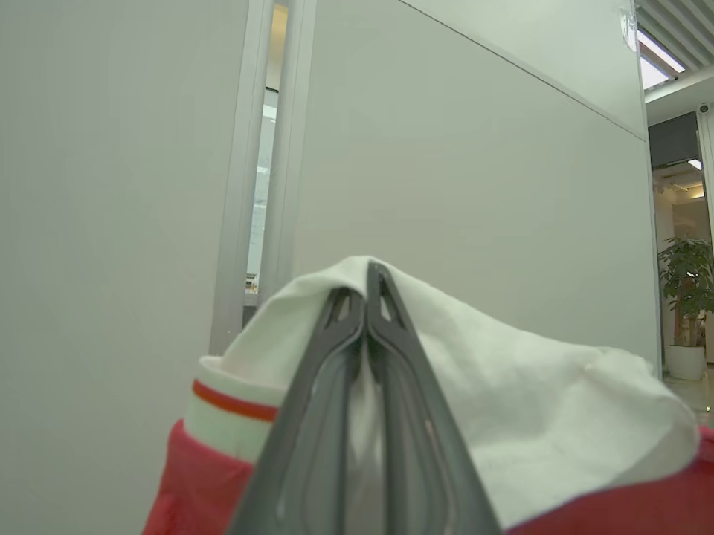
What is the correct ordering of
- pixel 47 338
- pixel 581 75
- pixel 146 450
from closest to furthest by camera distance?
pixel 47 338, pixel 146 450, pixel 581 75

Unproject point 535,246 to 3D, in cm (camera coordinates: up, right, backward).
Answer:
(3.5, 29.5, -60.6)

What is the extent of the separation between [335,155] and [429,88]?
190 mm

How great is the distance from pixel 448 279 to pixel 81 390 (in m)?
0.44

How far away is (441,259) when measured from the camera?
51.7 centimetres

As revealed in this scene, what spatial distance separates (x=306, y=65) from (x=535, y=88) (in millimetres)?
426

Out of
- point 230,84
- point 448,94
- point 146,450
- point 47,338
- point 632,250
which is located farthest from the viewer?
point 632,250

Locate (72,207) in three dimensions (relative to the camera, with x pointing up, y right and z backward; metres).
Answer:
(0.057, -0.270, -0.330)

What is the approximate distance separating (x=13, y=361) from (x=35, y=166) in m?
0.18

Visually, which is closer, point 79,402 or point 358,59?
point 79,402

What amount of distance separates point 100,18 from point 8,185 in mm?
192

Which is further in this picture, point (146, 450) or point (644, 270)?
point (644, 270)

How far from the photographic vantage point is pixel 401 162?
0.48 metres

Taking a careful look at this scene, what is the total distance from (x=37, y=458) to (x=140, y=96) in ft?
1.17

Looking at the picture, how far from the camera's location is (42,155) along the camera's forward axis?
0.32m

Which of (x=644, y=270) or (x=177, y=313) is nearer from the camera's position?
(x=177, y=313)

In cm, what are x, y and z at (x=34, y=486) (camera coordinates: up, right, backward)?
(-19.3, -28.2, -30.2)

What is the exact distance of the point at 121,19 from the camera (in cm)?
35.4

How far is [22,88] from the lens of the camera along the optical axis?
0.32 metres

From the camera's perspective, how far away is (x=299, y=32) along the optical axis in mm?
420

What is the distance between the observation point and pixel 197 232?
38.0 cm

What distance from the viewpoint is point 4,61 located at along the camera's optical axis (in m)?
0.31

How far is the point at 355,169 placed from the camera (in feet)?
1.49
